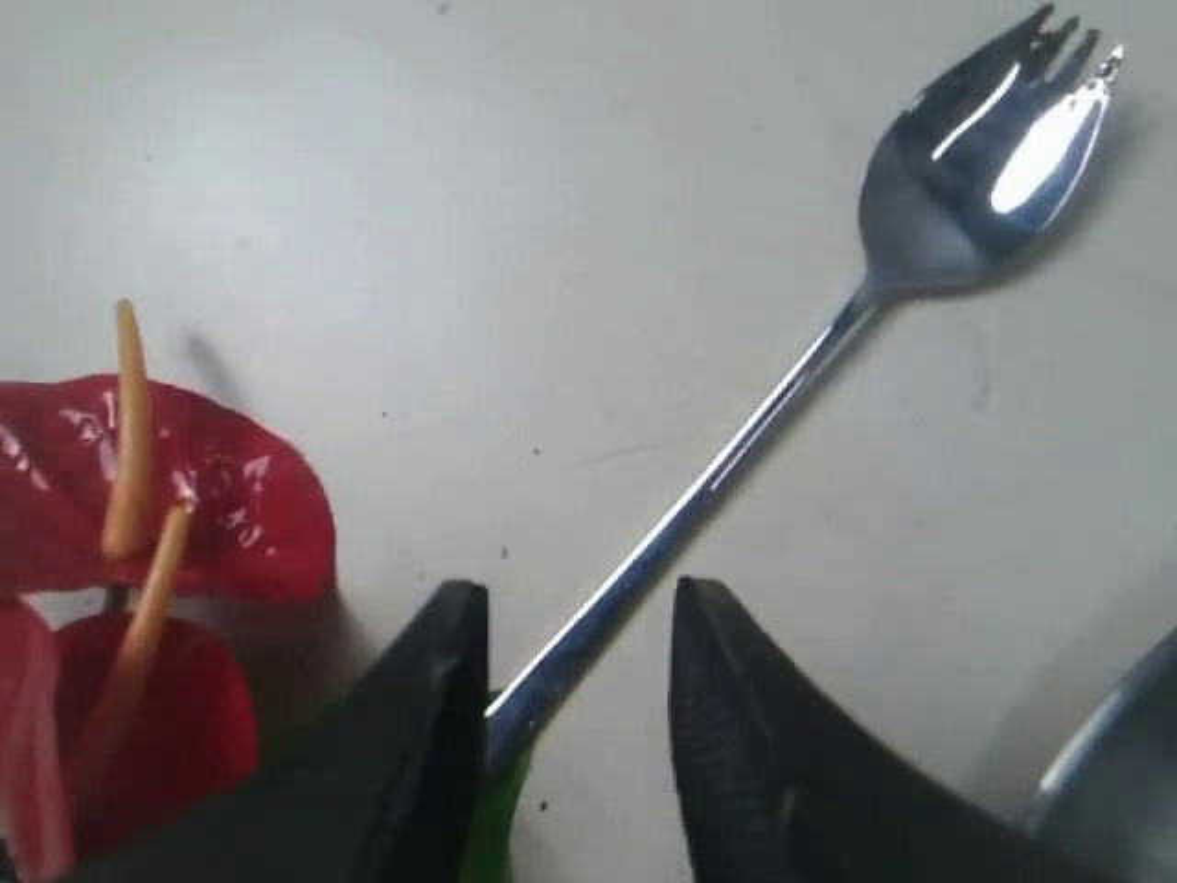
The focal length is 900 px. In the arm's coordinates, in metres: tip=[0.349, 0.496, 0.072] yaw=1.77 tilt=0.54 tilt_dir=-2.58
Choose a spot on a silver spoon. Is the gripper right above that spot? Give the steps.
Silver spoon: pixel (975, 170)
Where the gripper would land: (647, 603)
Offset right in the picture: about 0.067 m
Offset up in the picture: about 0.090 m
Picture right, in the arm's axes = (cos(yaw), sin(yaw)) = (cos(1.77), sin(1.77)) = (-0.198, 0.980)
Picture up, in the arm's axes = (-sin(yaw), cos(yaw)) = (-0.980, -0.198)
Move = offset right * picture right + offset up * picture up = 0.067 * (-0.198, 0.980) + 0.090 * (-0.980, -0.198) = (-0.101, 0.048) m
New position = tip + move = (0.349, 0.496) + (-0.101, 0.048) = (0.248, 0.544) m
Distance to move = sqrt((-0.101)^2 + 0.048^2) = 0.112 m
Lined up (within 0.02 m)? 0.112 >= 0.02, so no
